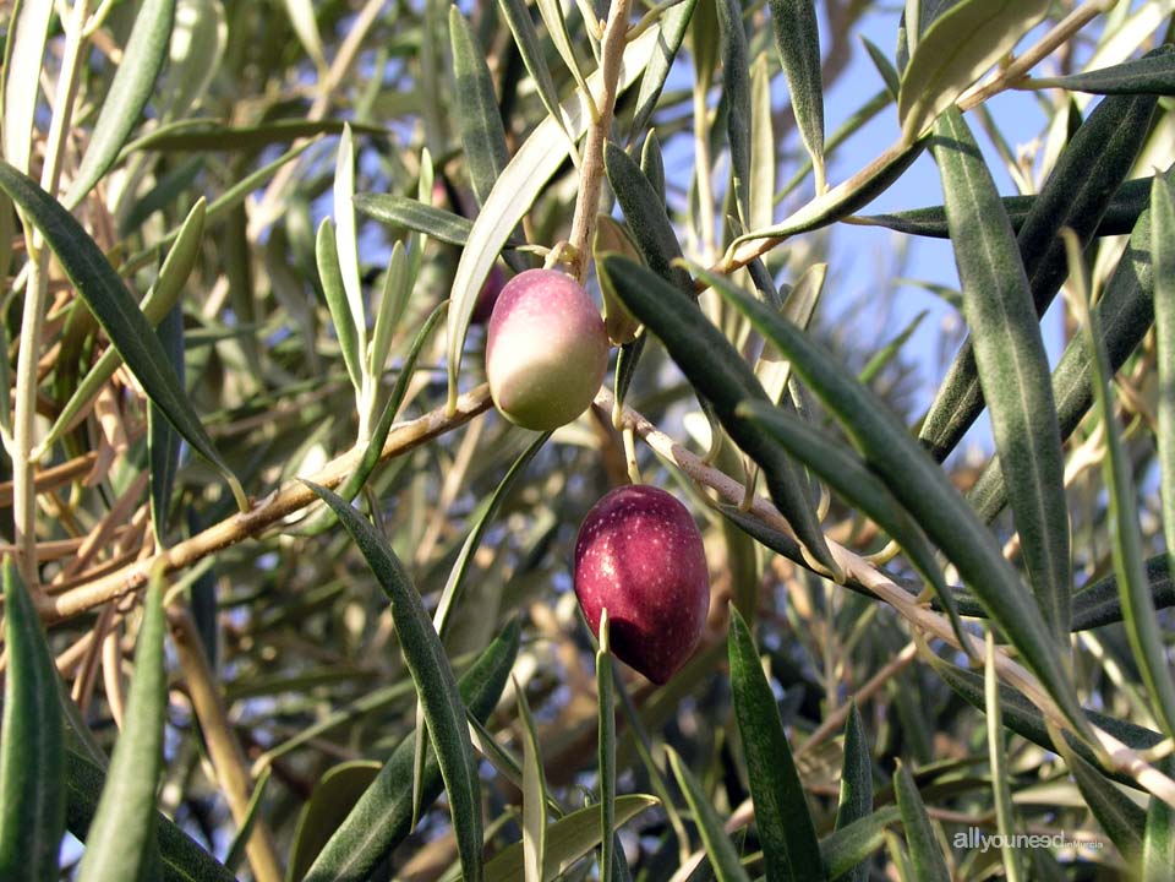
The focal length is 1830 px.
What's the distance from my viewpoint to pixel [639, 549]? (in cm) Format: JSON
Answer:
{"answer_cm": 22.1}
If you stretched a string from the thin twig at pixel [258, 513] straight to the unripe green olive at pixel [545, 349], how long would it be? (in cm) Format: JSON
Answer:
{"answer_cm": 5.5}
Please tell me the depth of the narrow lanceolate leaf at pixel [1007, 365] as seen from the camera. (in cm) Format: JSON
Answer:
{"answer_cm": 20.8}
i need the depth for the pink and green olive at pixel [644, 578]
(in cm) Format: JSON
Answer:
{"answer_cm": 22.0}
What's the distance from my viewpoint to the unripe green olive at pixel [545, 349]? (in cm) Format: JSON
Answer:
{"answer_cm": 20.1}
